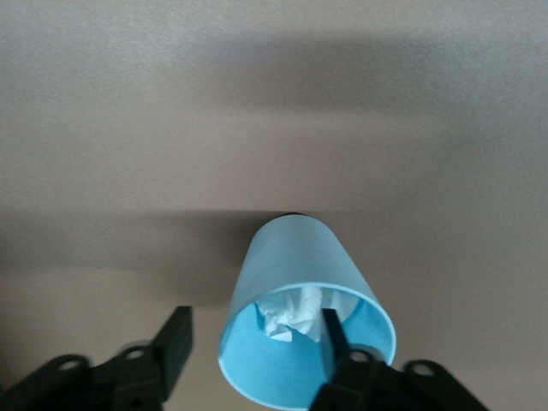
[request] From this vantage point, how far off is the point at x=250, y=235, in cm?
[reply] 20.9 centimetres.
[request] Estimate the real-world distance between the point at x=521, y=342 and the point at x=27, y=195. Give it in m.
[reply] 0.360 metres.
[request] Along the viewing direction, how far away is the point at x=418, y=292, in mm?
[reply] 232 millimetres.
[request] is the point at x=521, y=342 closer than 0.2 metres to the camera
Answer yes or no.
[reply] No.
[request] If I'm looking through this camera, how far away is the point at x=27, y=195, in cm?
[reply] 19.3 centimetres.
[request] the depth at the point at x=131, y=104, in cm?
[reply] 17.3 centimetres.
